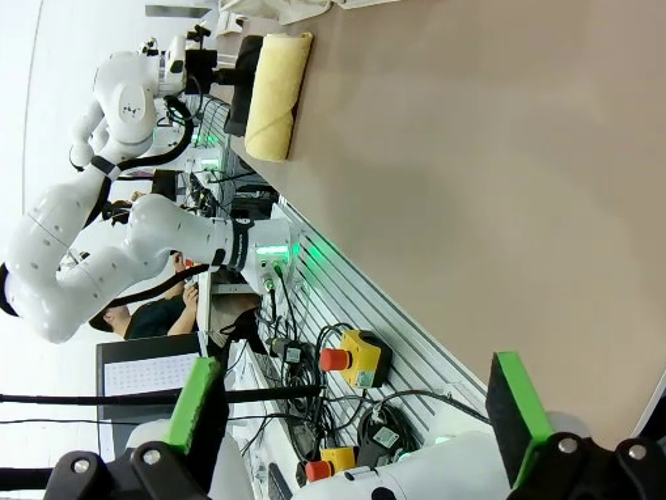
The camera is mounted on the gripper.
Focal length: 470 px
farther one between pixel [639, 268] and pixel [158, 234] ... Pixel [158, 234]
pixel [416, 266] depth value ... 0.450 meters
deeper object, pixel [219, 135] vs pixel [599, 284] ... Pixel [219, 135]
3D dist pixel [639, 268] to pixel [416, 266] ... 0.234 meters
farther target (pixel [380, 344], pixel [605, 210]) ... Pixel [380, 344]
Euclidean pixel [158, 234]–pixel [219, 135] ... 1.519 meters
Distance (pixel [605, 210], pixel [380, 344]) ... 0.547 meters
